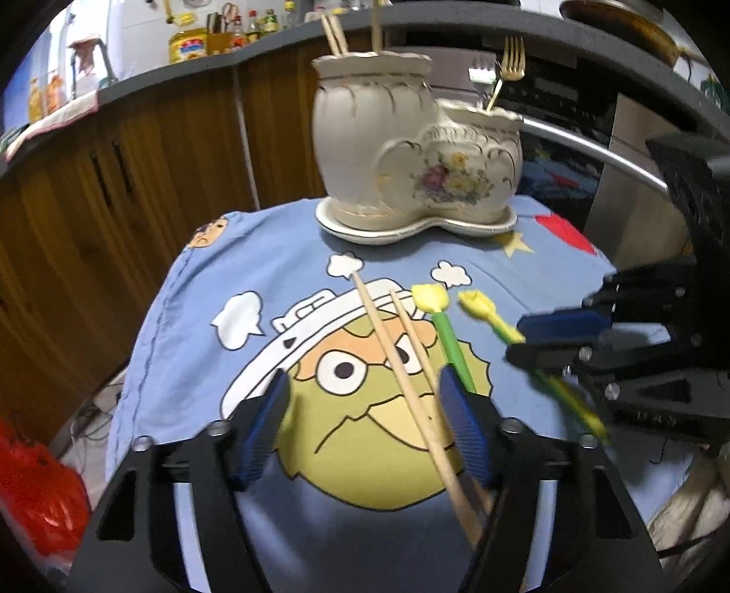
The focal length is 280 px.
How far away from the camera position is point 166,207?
57.4 cm

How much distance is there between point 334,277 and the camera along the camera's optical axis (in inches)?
8.02

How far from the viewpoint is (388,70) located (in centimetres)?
12.7

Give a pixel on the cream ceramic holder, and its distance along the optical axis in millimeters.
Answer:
[374,136], 152 millimeters

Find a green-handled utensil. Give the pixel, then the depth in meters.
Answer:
(450, 337), 0.156 meters

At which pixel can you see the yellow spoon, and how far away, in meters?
(483,310), 0.171 meters

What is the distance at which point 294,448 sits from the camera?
0.116 m

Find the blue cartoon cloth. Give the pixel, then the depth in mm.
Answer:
[292,255], 220 mm

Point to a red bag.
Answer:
[32, 492]

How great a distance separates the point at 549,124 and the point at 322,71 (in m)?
0.327

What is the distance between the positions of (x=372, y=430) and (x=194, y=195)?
782 mm

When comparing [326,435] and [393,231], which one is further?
[393,231]

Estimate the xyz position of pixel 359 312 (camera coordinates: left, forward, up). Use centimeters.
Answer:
(0.4, 17.8, -0.7)

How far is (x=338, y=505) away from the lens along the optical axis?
0.096 m

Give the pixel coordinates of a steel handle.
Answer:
(593,151)

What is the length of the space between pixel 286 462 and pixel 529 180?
534 mm

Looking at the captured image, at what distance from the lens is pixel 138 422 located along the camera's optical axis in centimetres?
10.9

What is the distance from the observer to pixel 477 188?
189mm

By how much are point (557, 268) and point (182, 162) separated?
0.811m

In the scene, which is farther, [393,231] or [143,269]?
[143,269]

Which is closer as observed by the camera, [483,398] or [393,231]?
[483,398]

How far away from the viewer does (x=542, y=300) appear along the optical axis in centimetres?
18.3

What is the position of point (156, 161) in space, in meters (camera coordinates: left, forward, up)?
(0.519, 0.489, 0.348)
